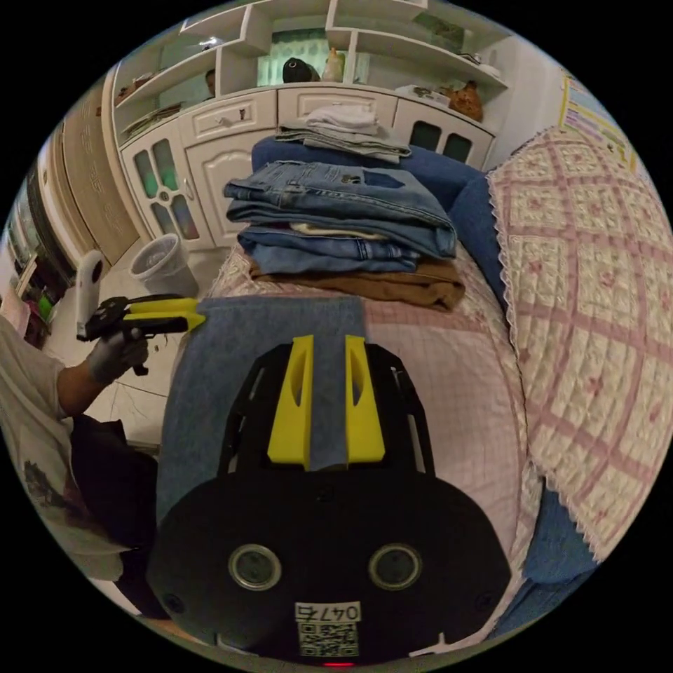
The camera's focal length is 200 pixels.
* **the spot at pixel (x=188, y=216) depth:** 52.4 inches
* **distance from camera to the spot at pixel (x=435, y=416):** 13.5 inches
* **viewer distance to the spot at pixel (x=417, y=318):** 17.5 inches
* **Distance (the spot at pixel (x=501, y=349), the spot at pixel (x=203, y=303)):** 31.4 inches
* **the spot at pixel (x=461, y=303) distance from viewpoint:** 19.3 inches
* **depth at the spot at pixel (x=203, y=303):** 16.9 inches
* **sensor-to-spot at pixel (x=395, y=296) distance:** 18.4 inches
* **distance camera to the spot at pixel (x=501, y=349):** 16.9 inches
